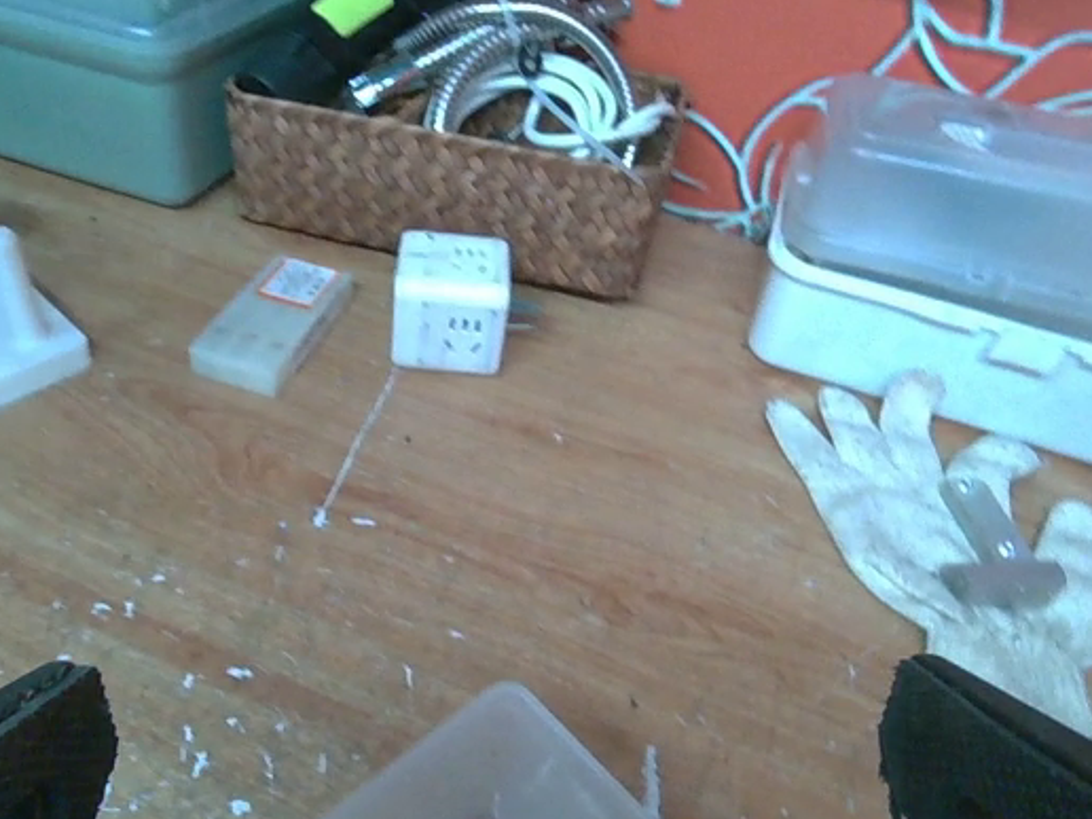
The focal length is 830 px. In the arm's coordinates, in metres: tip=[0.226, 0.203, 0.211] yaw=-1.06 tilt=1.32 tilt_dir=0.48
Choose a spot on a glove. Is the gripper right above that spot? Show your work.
Glove: pixel (872, 477)
Where the gripper would land: below the image
Offset right in the image ≈ 0.211 m
Offset up in the image ≈ 0.243 m
Image right, in the arm's axes = (cos(yaw), sin(yaw)) = (cos(-1.06), sin(-1.06)) = (0.489, -0.872)
Image up, in the arm's axes = (-sin(yaw), cos(yaw)) = (0.872, 0.489)
Move = offset right × image right + offset up × image up = 0.211 × (0.489, -0.872) + 0.243 × (0.872, 0.489) = (0.315, -0.065) m
New position = tip + move = (0.226, 0.203) + (0.315, -0.065) = (0.541, 0.138) m
Length of the move = √(0.315² + (-0.065)²) = 0.322 m
Lined up (within 0.02 m)? 0.322 ≥ 0.02, so no
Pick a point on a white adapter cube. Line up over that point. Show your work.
White adapter cube: pixel (456, 286)
Where the gripper would land: below the image
Offset right in the image ≈ -0.006 m
Offset up in the image ≈ 0.296 m
Image right, in the arm's axes = (cos(yaw), sin(yaw)) = (cos(-1.06), sin(-1.06)) = (0.489, -0.872)
Image up, in the arm's axes = (-sin(yaw), cos(yaw)) = (0.872, 0.489)
Move = offset right × image right + offset up × image up = -0.006 × (0.489, -0.872) + 0.296 × (0.872, 0.489) = (0.255, 0.150) m
New position = tip + move = (0.226, 0.203) + (0.255, 0.150) = (0.481, 0.353) m
Length of the move = √(0.255² + 0.150²) = 0.296 m
Lined up before moving (within 0.02 m)? 0.296 ≥ 0.02, so no
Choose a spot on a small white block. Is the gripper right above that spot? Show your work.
Small white block: pixel (271, 324)
Where the gripper would land: below the image
Offset right in the image ≈ -0.100 m
Offset up in the image ≈ 0.300 m
Image right, in the arm's axes = (cos(yaw), sin(yaw)) = (cos(-1.06), sin(-1.06)) = (0.489, -0.872)
Image up, in the arm's axes = (-sin(yaw), cos(yaw)) = (0.872, 0.489)
Move = offset right × image right + offset up × image up = -0.100 × (0.489, -0.872) + 0.300 × (0.872, 0.489) = (0.213, 0.234) m
New position = tip + move = (0.226, 0.203) + (0.213, 0.234) = (0.439, 0.437) m
Length of the move = √(0.213² + 0.234²) = 0.316 m
Lined up (within 0.02 m)? 0.316 ≥ 0.02, so no
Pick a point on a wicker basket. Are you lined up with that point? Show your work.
Wicker basket: pixel (329, 174)
Where the gripper would land: below the image
Offset right in the image ≈ -0.086 m
Offset up in the image ≈ 0.405 m
Image right, in the arm's axes = (cos(yaw), sin(yaw)) = (cos(-1.06), sin(-1.06)) = (0.489, -0.872)
Image up, in the arm's axes = (-sin(yaw), cos(yaw)) = (0.872, 0.489)
Move = offset right × image right + offset up × image up = -0.086 × (0.489, -0.872) + 0.405 × (0.872, 0.489) = (0.311, 0.273) m
New position = tip + move = (0.226, 0.203) + (0.311, 0.273) = (0.537, 0.476) m
Length of the move = √(0.311² + 0.273²) = 0.414 m
Lined up (within 0.02 m)? 0.414 ≥ 0.02, so no
